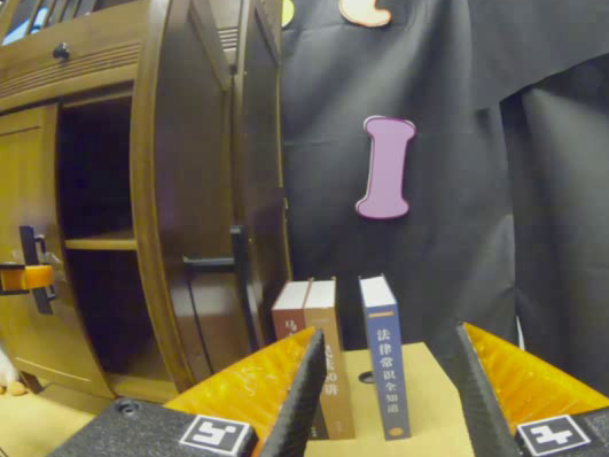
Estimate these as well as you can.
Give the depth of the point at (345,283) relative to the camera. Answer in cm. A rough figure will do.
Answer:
The z-distance from the camera to the point at (345,283) is 111 centimetres.
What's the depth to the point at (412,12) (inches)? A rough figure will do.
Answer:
Relative to the camera, the point at (412,12) sits at a depth of 39 inches.
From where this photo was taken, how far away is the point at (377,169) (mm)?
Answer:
From the lens, the point at (377,169) is about 1048 millimetres away.
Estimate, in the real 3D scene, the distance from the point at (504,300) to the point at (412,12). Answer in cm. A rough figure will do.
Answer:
Going straight from the point at (504,300) to the point at (412,12) covers 114 centimetres.
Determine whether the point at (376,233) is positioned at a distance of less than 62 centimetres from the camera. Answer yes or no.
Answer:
no
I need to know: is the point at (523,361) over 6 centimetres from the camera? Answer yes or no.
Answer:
yes
